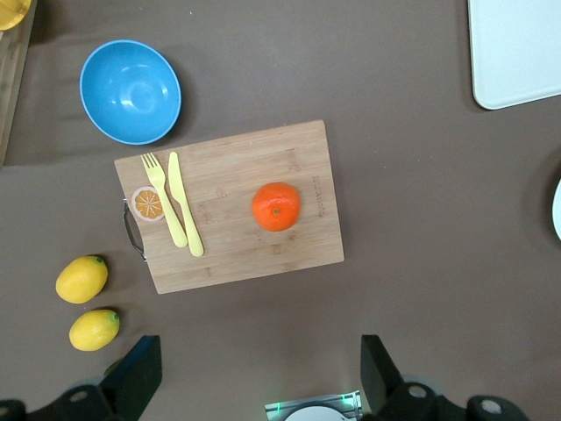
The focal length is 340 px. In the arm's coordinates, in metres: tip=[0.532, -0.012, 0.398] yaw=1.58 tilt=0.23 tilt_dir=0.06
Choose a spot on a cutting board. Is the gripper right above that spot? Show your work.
Cutting board: at (224, 170)
Going straight down, the gripper lands at: (272, 176)
Offset right in the image ≈ -0.075 m
Offset up in the image ≈ 0.011 m
Image right, in the arm's axes = (cos(yaw), sin(yaw)) = (cos(1.58), sin(1.58)) = (-0.009, 1.000)
Image up, in the arm's axes = (-sin(yaw), cos(yaw)) = (-1.000, -0.009)
Move = offset right × image right + offset up × image up = -0.075 × (-0.009, 1.000) + 0.011 × (-1.000, -0.009) = (-0.010, -0.075) m
Goal = tip + move = (0.532, -0.012) + (-0.010, -0.075) = (0.522, -0.087) m
Length of the move = √((-0.010)² + (-0.075)²) = 0.076 m
Lined up (within 0.02 m)? 0.076 ≥ 0.02, so no
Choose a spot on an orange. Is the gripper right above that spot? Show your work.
Orange: at (275, 205)
Going straight down, the gripper lands at: (272, 176)
Offset right in the image ≈ 0.004 m
Offset up in the image ≈ -0.031 m
Image right, in the arm's axes = (cos(yaw), sin(yaw)) = (cos(1.58), sin(1.58)) = (-0.009, 1.000)
Image up, in the arm's axes = (-sin(yaw), cos(yaw)) = (-1.000, -0.009)
Move = offset right × image right + offset up × image up = 0.004 × (-0.009, 1.000) + (-0.031) × (-1.000, -0.009) = (0.031, 0.004) m
Goal = tip + move = (0.532, -0.012) + (0.031, 0.004) = (0.563, -0.008) m
Length of the move = √(0.031² + 0.004²) = 0.031 m
Lined up (within 0.02 m)? 0.031 ≥ 0.02, so no
